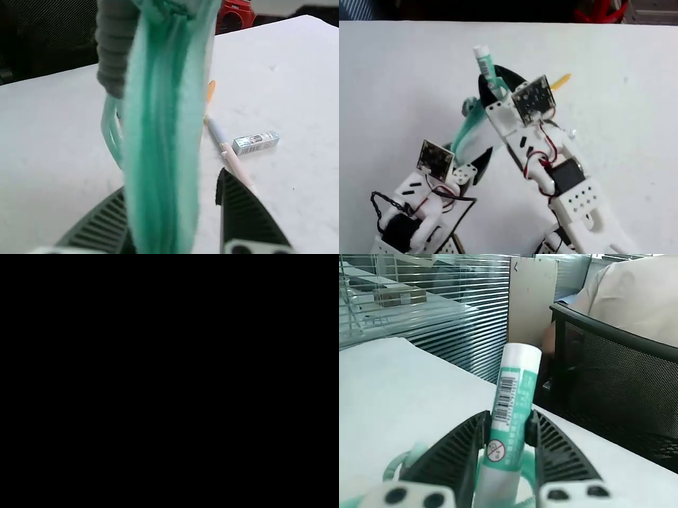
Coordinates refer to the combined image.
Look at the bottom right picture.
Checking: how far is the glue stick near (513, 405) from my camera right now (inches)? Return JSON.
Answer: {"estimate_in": 5.3}
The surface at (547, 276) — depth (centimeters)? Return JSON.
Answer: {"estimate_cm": 122.1}
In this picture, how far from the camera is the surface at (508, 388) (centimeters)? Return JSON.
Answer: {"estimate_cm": 13.5}
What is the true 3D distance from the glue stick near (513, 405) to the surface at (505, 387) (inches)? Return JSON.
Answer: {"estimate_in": 0.4}
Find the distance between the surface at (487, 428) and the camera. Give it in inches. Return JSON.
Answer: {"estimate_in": 5.3}
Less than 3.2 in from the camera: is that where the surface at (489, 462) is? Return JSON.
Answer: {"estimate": false}
